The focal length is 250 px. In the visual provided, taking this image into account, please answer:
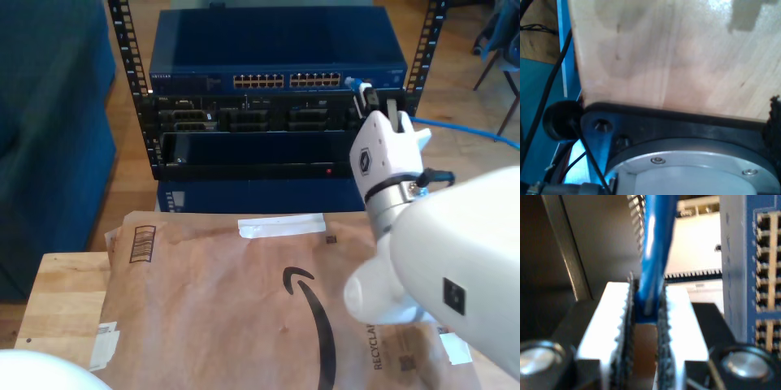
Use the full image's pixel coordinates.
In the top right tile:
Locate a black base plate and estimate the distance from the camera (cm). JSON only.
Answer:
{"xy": [682, 126], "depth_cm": 13.7}

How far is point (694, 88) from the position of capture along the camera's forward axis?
0.12 m

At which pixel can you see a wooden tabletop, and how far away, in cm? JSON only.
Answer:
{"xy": [682, 60], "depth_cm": 11.3}

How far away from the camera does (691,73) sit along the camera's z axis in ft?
0.39

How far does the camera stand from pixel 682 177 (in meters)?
0.14

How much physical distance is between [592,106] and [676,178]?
2.43 inches

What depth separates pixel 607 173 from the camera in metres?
0.16

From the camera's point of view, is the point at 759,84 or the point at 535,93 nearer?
the point at 759,84

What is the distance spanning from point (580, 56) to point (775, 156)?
10.8 centimetres

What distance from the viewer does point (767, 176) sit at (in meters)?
0.15

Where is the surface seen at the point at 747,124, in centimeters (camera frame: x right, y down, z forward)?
(5.4, 1.4, 13.7)

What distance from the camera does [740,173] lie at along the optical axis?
0.483 ft

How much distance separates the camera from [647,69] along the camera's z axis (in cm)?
11.8

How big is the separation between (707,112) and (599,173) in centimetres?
8.0

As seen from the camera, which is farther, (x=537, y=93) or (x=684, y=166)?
(x=537, y=93)

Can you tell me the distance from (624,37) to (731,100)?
0.06 meters

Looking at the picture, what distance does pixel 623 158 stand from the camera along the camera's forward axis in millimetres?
146

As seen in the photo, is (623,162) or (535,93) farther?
(535,93)

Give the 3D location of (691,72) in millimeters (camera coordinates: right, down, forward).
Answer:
(20, -13, 117)
